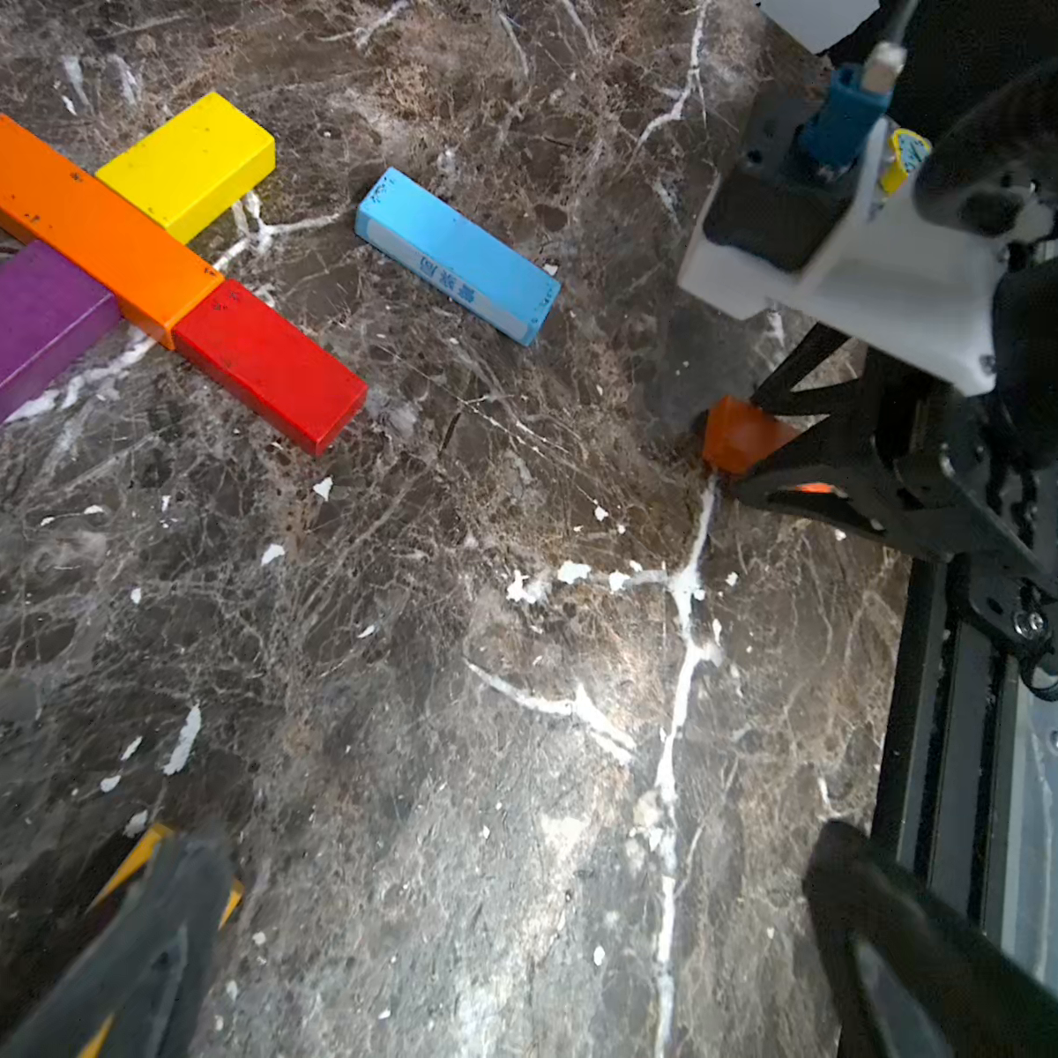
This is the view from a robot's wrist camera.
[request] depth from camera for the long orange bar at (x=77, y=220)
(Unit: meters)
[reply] That's 0.200 m.
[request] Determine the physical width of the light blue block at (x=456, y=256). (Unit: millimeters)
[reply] I'd say 32 mm.
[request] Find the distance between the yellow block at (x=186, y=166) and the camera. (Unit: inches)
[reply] It's about 8.6 in away.
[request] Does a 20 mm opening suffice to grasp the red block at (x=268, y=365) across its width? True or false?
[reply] False
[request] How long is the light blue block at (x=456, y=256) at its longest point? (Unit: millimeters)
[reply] Roughly 87 mm.
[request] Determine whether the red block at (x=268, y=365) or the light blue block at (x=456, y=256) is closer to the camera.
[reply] The red block, by the look of it.
